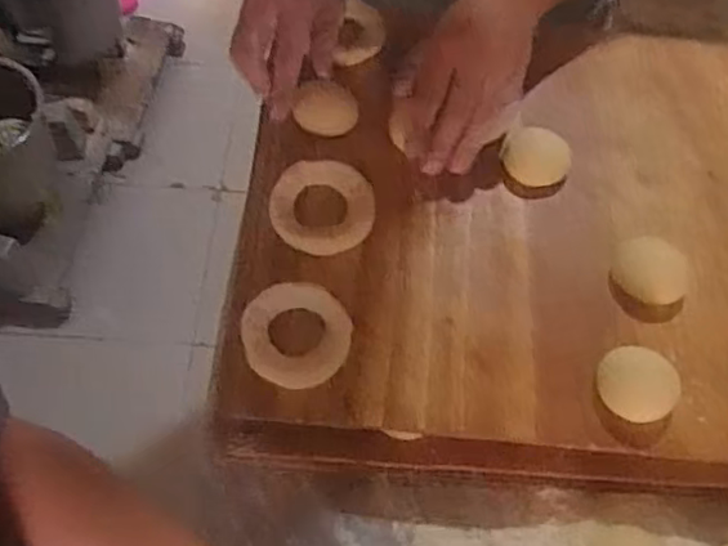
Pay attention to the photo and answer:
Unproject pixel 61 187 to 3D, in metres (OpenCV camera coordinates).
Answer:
(-0.635, -0.180, 1.683)

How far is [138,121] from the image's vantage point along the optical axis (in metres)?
1.761

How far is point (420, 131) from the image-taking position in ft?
2.107

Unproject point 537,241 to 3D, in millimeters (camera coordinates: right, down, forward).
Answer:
(137, -25, 622)

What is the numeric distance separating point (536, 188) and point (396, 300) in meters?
0.163

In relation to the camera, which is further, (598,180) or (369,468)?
(598,180)

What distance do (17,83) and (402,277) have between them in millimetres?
1158

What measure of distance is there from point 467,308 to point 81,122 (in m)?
1.339

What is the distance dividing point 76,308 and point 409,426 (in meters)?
1.244

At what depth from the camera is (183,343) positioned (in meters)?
1.665

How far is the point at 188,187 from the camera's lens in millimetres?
1789

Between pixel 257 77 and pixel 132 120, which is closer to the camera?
pixel 257 77

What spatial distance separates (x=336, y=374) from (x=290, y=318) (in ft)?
0.168

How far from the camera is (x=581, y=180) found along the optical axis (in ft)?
2.143

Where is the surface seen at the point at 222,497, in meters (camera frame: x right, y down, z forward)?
(-0.096, 0.153, 0.542)

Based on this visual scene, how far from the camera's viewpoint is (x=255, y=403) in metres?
0.554

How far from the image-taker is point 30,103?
1.470 metres

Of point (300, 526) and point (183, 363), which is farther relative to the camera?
point (183, 363)

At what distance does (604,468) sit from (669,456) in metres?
0.044

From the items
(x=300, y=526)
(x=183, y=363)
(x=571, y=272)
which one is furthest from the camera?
(x=183, y=363)

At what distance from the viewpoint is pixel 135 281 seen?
170.4cm

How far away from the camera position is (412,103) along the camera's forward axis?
0.650m

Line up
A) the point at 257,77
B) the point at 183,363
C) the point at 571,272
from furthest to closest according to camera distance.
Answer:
the point at 183,363 > the point at 257,77 > the point at 571,272
